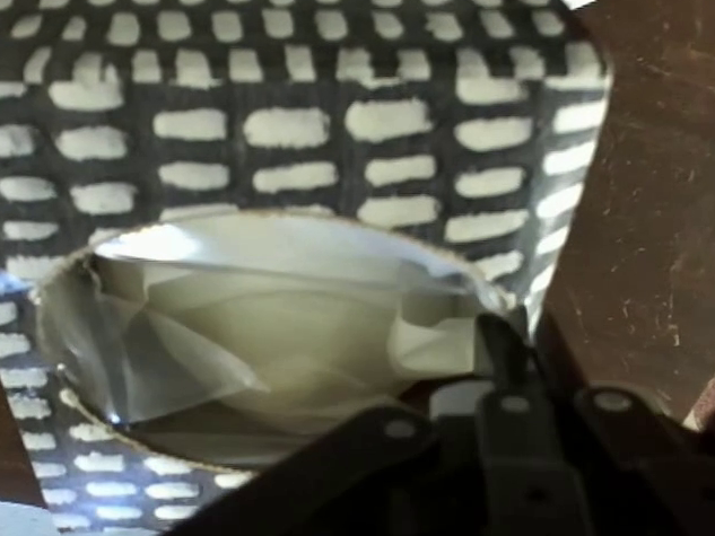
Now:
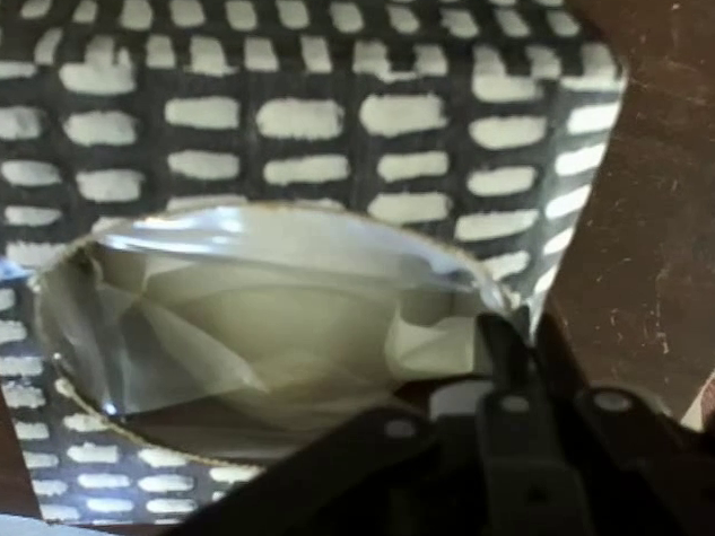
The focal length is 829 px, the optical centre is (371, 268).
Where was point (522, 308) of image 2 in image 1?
moved
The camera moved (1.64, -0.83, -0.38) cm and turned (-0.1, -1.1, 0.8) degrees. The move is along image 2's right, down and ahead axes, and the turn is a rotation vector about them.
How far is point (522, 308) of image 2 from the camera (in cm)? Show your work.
Match in image 1: it moved, so can't triangulate
Depth ≈ 15.9 cm
